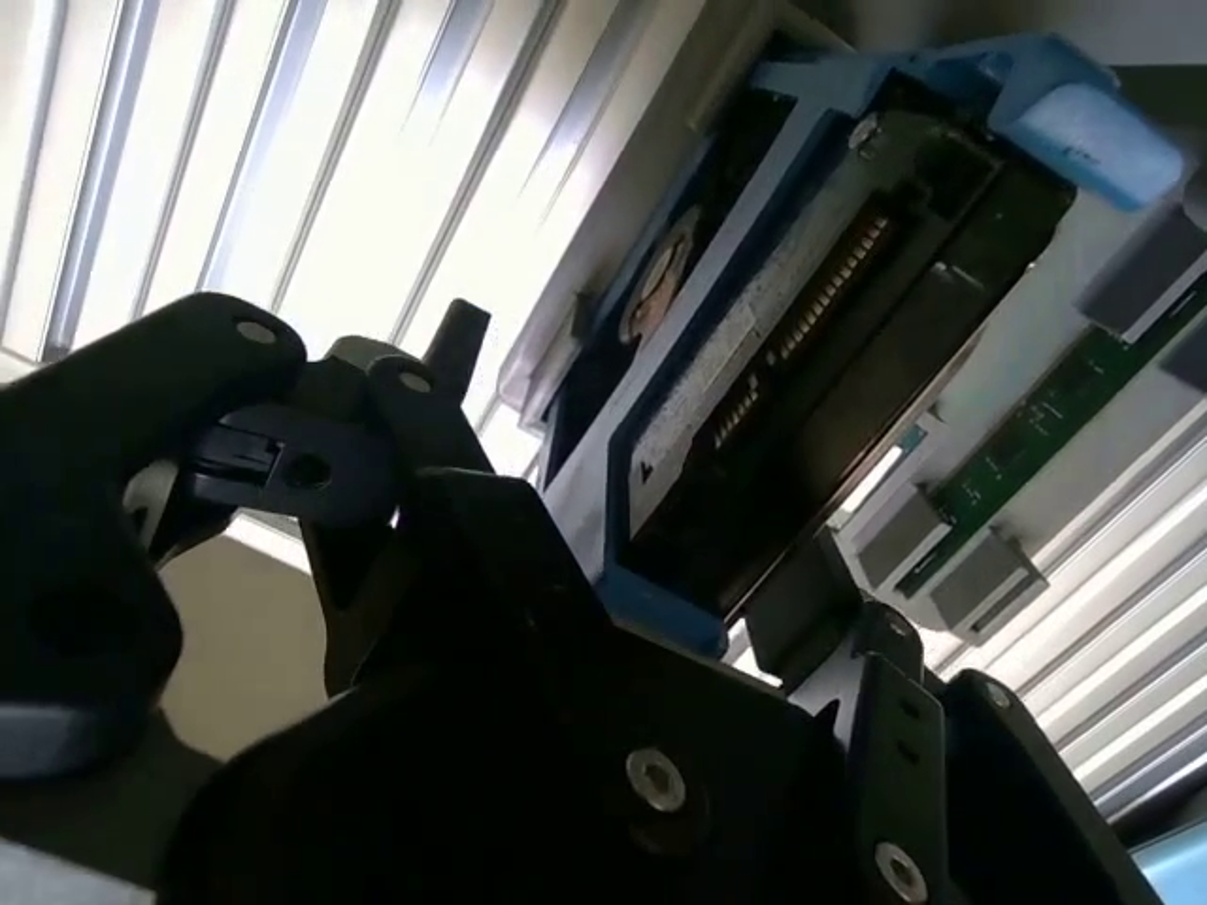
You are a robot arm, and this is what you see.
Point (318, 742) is nineteen centimetres above the tabletop.
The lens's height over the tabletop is twenty-four centimetres.
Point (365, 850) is twenty centimetres above the tabletop.
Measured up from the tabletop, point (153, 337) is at sixteen centimetres.
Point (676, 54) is zero centimetres above the tabletop.
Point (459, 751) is nineteen centimetres above the tabletop.
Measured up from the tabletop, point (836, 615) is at fourteen centimetres.
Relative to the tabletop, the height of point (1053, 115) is sixteen centimetres.
